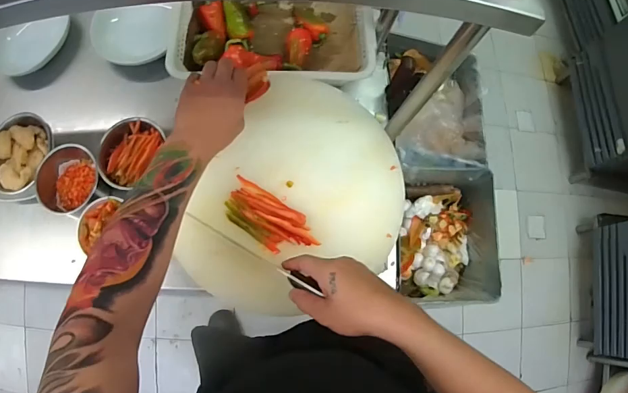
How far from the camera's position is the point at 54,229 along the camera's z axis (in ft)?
2.229

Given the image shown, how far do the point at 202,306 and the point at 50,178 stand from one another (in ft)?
3.037

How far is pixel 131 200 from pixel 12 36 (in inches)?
24.19

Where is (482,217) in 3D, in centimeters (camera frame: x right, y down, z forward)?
(44.5, 4.8, 103.8)

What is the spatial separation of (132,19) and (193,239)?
0.877 metres

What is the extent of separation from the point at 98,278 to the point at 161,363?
115.0 cm

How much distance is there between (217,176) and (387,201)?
254 mm

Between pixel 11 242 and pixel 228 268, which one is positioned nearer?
pixel 11 242

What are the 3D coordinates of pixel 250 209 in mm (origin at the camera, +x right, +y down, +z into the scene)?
(-90, 18, 588)

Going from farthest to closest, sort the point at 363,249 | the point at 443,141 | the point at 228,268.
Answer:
the point at 228,268 > the point at 443,141 > the point at 363,249

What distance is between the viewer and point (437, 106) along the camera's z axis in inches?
42.12

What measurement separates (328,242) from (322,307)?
15.6 cm

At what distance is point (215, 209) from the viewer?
1.925ft

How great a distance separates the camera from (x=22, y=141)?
0.622 meters

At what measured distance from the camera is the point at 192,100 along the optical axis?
1.676 ft

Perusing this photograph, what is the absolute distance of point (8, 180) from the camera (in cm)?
59.6

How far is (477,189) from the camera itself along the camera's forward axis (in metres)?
1.048

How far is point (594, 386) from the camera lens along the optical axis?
4.656 feet

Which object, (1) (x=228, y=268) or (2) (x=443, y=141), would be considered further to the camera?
(1) (x=228, y=268)

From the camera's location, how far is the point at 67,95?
0.734 metres

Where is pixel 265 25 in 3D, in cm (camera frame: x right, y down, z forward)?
(-9.1, -33.5, 76.4)

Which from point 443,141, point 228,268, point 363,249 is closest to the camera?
point 363,249
